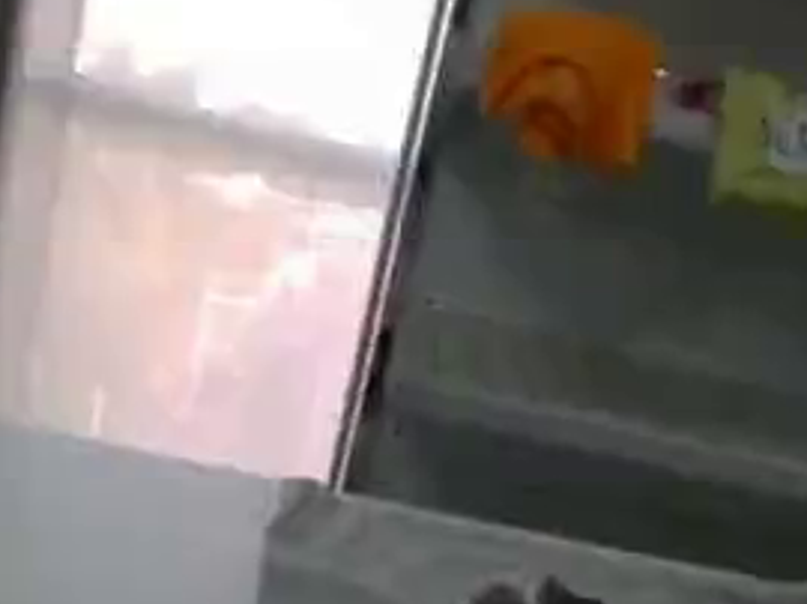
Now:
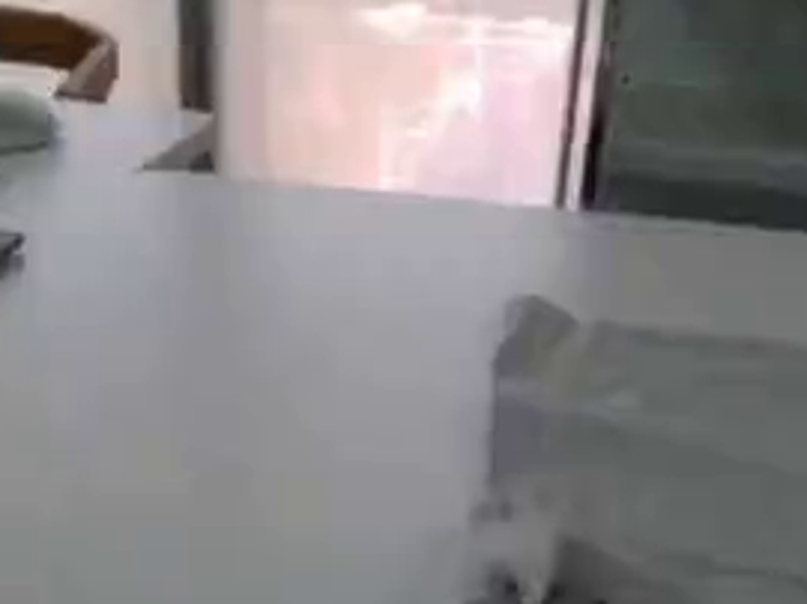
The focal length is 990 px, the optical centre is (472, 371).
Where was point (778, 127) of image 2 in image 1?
[577, 377]
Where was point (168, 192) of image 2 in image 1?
out of view
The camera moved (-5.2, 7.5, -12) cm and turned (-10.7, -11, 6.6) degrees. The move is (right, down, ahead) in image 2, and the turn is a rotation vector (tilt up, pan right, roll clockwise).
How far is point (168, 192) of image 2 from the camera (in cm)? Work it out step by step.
In image 1: out of view, so can't triangulate
Estimated depth: about 65.8 cm
